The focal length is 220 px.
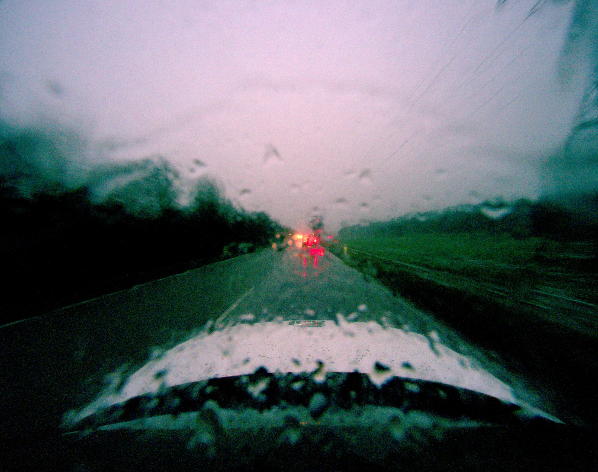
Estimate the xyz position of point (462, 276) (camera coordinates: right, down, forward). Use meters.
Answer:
(9.72, 2.37, 13.18)

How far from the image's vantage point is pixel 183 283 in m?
7.85

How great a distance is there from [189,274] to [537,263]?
25.8m

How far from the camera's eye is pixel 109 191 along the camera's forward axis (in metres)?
11.4

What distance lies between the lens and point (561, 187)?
18.4 m

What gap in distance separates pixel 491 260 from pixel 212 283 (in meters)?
24.6

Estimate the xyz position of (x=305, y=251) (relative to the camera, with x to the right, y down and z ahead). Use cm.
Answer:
(70, 152, 2270)

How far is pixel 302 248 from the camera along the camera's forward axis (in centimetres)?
2269

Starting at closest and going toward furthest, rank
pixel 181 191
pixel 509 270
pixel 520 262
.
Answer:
1. pixel 509 270
2. pixel 520 262
3. pixel 181 191

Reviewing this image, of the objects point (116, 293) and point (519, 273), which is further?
point (519, 273)

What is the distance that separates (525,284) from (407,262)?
11.5 meters

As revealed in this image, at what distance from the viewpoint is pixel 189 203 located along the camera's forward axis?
2127cm

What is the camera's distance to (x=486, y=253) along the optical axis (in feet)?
89.8

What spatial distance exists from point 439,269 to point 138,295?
685 inches

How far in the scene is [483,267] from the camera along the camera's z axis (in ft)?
52.3

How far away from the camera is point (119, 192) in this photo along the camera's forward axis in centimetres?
1208

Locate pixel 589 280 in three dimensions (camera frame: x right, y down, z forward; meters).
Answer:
(13.43, 2.02, 10.13)

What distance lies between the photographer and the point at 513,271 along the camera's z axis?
12.9 m

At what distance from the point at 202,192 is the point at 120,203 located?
1019cm

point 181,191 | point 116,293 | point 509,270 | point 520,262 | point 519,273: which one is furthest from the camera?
point 181,191

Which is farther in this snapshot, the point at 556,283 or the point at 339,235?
the point at 339,235

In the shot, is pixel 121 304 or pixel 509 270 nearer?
pixel 121 304

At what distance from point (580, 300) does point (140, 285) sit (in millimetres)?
15315
